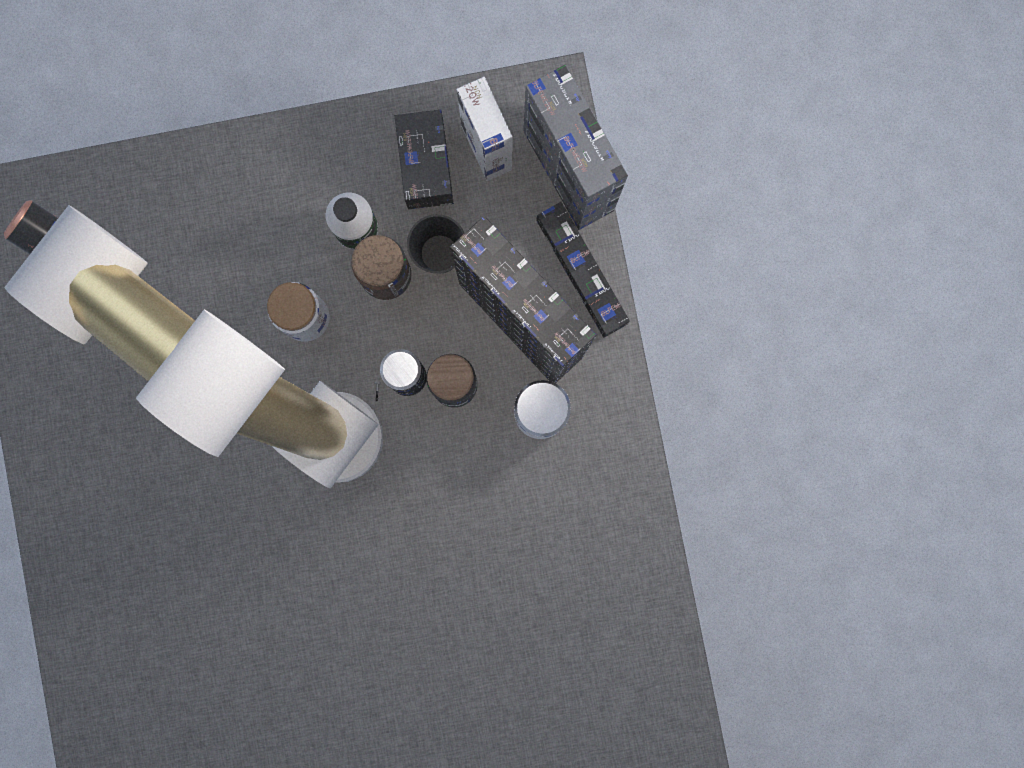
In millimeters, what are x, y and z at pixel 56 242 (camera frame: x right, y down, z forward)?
(-440, -137, 1307)

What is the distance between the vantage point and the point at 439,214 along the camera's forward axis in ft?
5.939

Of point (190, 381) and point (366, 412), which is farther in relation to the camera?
point (366, 412)

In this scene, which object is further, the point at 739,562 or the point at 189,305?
the point at 739,562

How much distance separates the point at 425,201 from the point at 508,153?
0.141 meters

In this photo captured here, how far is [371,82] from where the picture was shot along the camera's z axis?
2.669 meters

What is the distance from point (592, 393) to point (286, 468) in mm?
435

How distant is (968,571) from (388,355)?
55.30 inches

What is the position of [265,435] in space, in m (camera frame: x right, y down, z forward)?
(-0.256, 0.054, 1.409)

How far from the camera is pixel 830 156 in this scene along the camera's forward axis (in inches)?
104.76

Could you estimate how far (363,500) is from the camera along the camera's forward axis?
6.115 feet

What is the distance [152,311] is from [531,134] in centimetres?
72.9

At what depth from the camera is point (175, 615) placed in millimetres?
1852

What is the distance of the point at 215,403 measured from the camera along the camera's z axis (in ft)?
4.008

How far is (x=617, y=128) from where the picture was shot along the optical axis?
266.4 cm

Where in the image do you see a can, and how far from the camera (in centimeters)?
(403, 372), 174.2 centimeters

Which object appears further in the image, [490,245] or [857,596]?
[857,596]

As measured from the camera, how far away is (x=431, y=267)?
188.3cm
